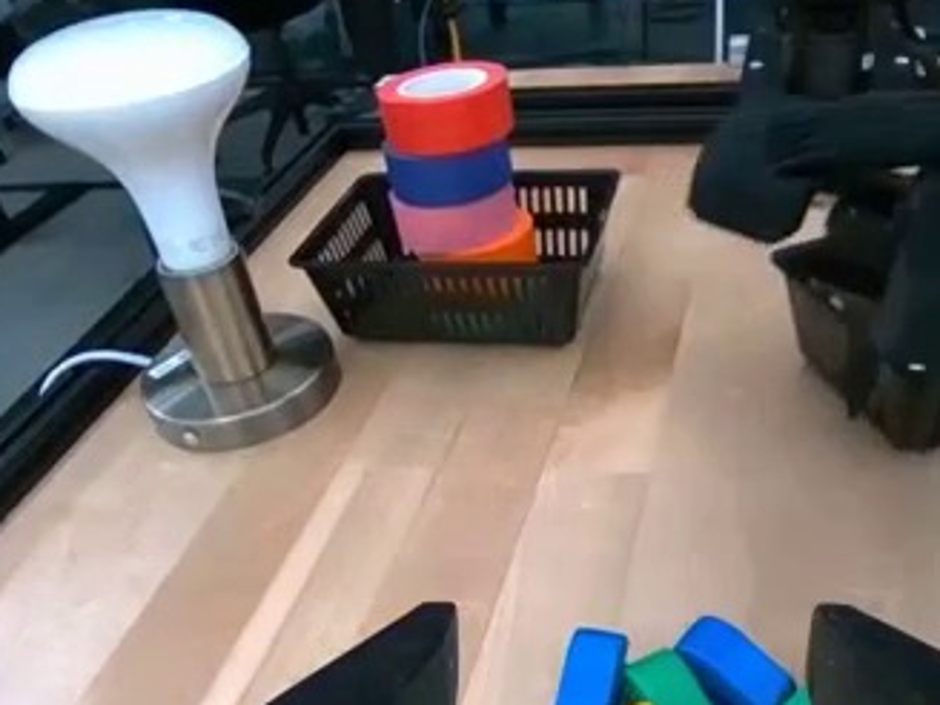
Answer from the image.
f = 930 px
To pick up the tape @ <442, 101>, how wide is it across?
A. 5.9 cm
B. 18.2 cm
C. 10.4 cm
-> A
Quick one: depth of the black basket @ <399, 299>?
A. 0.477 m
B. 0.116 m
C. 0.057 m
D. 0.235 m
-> A
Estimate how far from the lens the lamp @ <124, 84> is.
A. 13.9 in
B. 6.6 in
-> A
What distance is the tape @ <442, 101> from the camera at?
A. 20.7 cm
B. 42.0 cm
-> B
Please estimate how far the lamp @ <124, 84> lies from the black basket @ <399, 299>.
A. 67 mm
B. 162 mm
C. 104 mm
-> B
